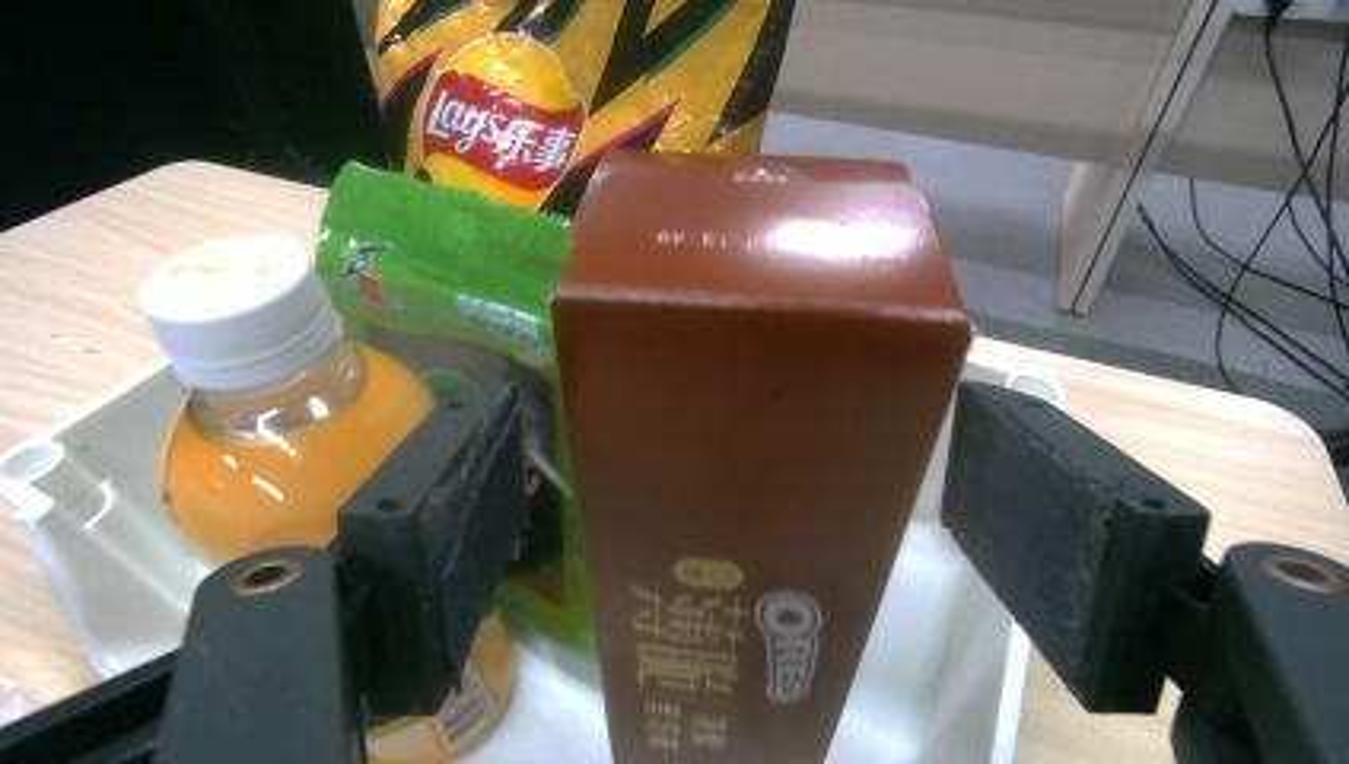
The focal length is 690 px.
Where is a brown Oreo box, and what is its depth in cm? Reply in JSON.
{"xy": [761, 319], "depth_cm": 8.6}
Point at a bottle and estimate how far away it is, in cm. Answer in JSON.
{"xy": [307, 405], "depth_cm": 13.9}
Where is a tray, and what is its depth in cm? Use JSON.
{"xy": [930, 647], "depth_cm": 24.9}
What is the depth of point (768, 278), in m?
0.088
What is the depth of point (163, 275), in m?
0.129
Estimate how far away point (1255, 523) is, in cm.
28.8
